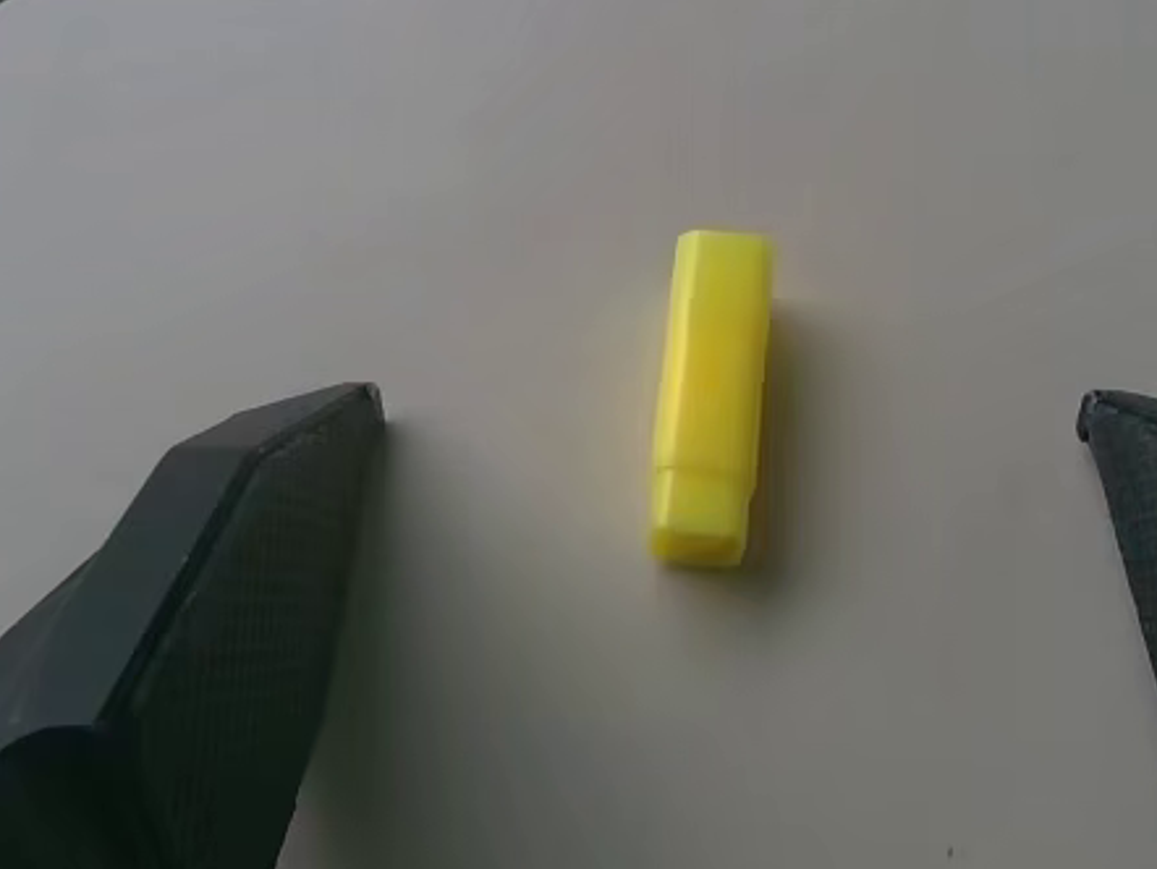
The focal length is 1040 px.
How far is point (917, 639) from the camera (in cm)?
9.4
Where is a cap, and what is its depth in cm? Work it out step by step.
Location: (713, 393)
Endpoints: (696, 566), (725, 232)
Apparent span = √((725 - 696)² + (566 - 232)²) = 335 px
True span ≈ 3.2 cm
Depth = focal length · true span / apparent span = 1040 · 3.2 / 335 = 9.9 cm
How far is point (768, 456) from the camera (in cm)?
10.3
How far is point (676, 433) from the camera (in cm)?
9.3
